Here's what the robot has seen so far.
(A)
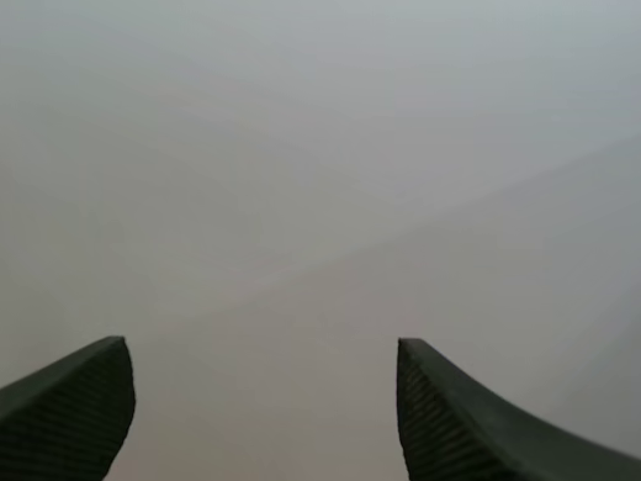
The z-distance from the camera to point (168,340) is 447 millimeters.
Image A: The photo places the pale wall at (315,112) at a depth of 353 millimeters.
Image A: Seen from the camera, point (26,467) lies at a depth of 77 millimeters.
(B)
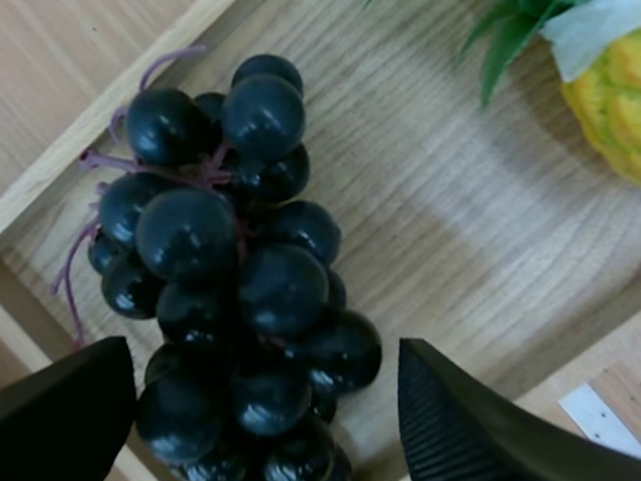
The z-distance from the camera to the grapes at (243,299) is 104 millimeters.
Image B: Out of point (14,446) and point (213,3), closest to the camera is point (14,446).
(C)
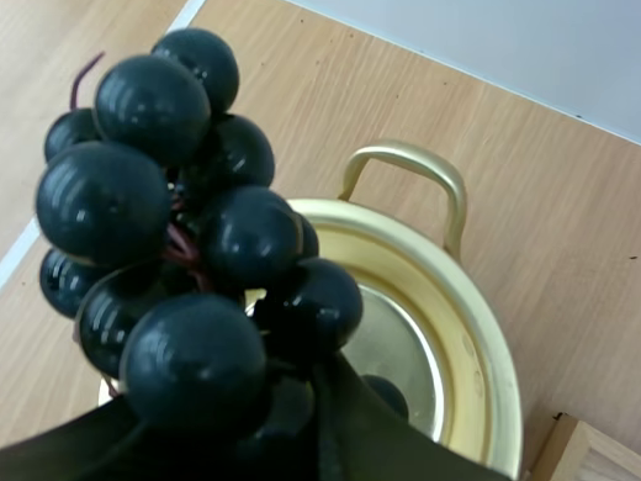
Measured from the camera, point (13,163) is 326 millimeters away.
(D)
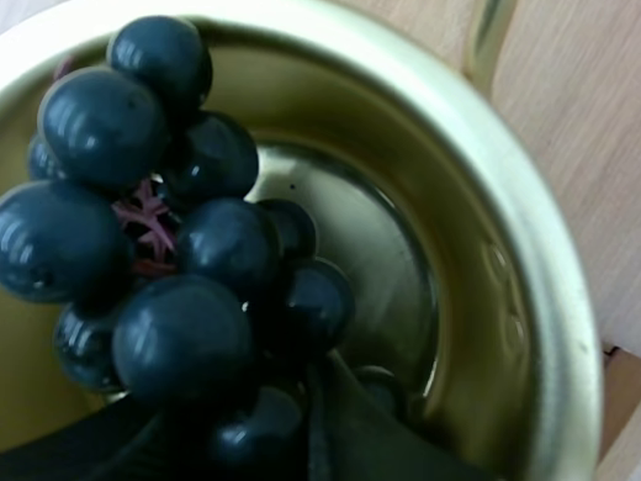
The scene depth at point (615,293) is 152 millimeters.
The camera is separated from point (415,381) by 157 millimeters.
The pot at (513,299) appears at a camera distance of 95 millimeters.
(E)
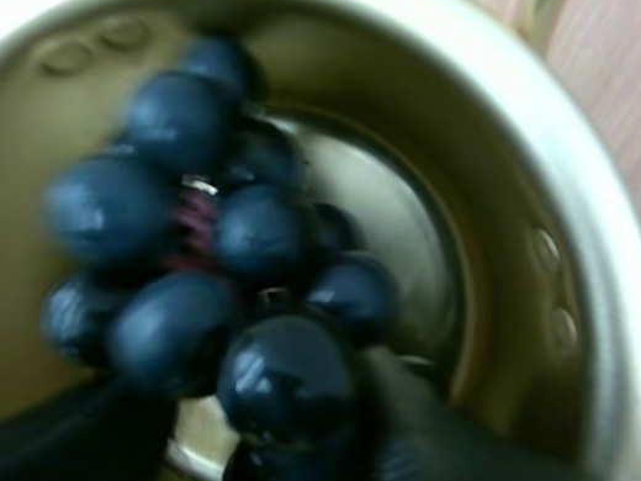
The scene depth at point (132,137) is 88 millimeters.
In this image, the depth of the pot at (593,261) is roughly 74 millimeters.
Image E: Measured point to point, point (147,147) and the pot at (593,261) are 78 millimeters apart.
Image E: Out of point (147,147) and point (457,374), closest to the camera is point (147,147).
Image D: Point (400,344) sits 157 millimeters from the camera.
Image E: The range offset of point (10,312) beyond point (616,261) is 62 millimeters.
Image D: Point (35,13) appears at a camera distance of 179 millimeters.
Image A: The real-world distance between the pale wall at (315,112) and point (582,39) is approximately 197 millimeters.
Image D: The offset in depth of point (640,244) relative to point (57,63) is 48 millimeters.
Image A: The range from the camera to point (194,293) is 424 millimeters.
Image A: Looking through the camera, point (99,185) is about 377 millimeters away.
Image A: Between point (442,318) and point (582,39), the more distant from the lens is point (442,318).
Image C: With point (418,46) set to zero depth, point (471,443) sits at -121 millimeters.
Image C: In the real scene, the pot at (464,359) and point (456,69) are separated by 190 millimeters, point to point.
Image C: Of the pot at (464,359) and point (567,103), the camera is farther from point (567,103).
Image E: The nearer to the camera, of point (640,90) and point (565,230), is point (565,230).
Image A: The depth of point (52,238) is 400 millimeters.
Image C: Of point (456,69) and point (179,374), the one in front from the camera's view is point (179,374).
